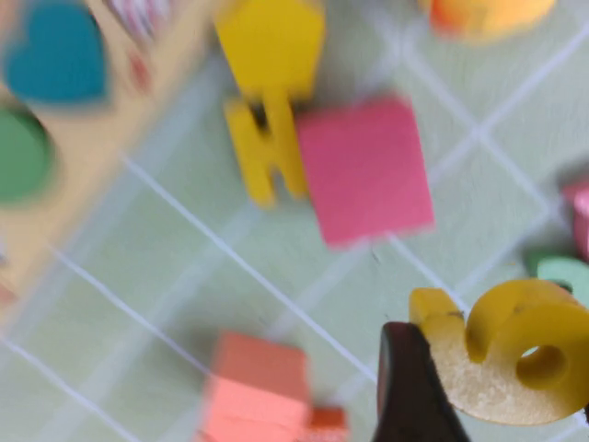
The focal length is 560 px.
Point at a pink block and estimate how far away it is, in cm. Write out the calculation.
Pixel: (361, 151)
Edge pixels: (352, 107), (378, 234)
Apparent size = √((378 - 352)² + (234 - 107)²) = 130 px
Real size ≈ 4.1 cm
Distance = focal length · real size / apparent size = 560 · 4.1 / 130 = 17.7 cm
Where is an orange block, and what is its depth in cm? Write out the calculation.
Pixel: (259, 389)
Edge pixels: (208, 384), (309, 398)
Apparent size = √((309 - 208)² + (398 - 384)²) = 102 px
Real size ≈ 3.6 cm
Distance = focal length · real size / apparent size = 560 · 3.6 / 102 = 19.8 cm
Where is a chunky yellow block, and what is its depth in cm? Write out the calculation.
Pixel: (500, 386)
Edge pixels: (497, 286), (509, 423)
Apparent size = √((509 - 497)² + (423 - 286)²) = 138 px
Real size ≈ 2.8 cm
Distance = focal length · real size / apparent size = 560 · 2.8 / 138 = 11.4 cm
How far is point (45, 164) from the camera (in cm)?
20.5
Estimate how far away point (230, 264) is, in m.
0.222
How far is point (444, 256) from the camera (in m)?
0.217
